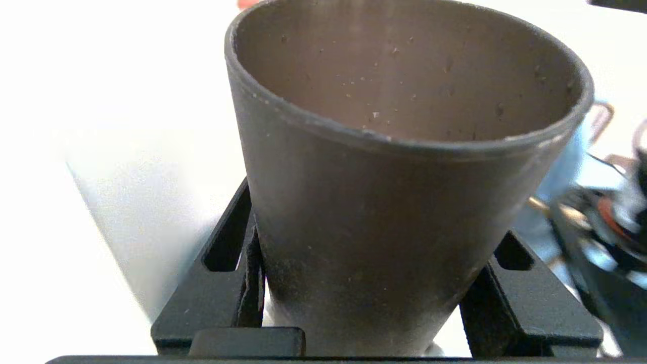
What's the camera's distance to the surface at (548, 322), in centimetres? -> ~7.2 centimetres
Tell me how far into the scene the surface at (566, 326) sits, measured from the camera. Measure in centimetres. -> ~7.1 centimetres
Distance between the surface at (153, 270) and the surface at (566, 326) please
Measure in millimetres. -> ~141 millimetres
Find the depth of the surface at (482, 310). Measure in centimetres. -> ~8.8 centimetres
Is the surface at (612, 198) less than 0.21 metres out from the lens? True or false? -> false
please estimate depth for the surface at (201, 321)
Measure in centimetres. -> ~7.4 centimetres
